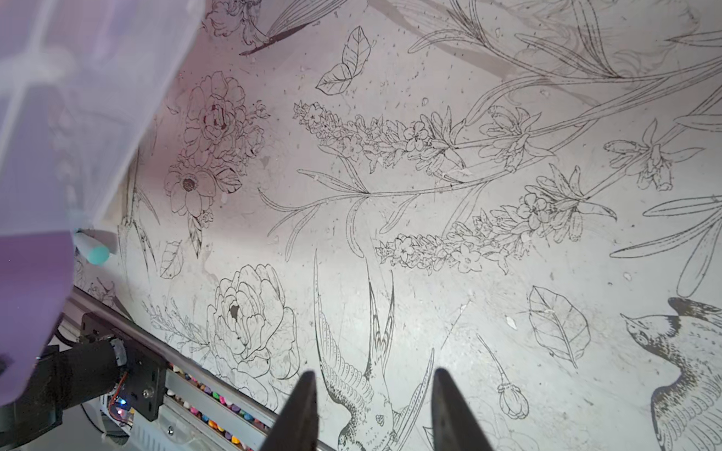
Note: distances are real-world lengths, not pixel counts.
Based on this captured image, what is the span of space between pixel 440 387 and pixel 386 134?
0.782 feet

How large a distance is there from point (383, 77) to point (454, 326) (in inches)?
7.64

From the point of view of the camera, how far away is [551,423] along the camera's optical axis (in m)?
0.25

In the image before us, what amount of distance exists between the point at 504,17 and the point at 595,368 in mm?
225

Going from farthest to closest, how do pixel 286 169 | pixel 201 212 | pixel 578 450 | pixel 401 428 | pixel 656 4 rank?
1. pixel 201 212
2. pixel 286 169
3. pixel 401 428
4. pixel 578 450
5. pixel 656 4

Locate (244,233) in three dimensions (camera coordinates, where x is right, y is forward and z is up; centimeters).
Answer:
(-12.4, 40.1, -0.6)

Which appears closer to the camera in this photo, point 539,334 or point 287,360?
point 539,334

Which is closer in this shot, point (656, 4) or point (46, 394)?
point (656, 4)

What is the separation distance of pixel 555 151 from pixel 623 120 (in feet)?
0.13

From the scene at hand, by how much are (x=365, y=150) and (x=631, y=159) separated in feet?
0.62

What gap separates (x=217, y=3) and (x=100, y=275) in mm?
405

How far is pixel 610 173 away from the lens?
22.2 centimetres

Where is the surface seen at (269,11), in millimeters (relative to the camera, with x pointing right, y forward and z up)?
(-95, 370, 210)

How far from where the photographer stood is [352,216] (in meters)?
0.33

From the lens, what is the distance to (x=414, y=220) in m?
0.29

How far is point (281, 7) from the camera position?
1.184 feet

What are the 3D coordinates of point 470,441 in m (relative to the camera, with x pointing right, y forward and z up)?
(0.021, 0.075, -0.038)

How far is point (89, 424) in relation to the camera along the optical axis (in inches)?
22.86

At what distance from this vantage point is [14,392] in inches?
9.78

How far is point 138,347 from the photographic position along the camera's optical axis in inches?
19.69

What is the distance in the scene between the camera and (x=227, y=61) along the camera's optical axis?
0.41 metres

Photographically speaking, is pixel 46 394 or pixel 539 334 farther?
pixel 46 394

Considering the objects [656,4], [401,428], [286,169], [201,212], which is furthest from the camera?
[201,212]
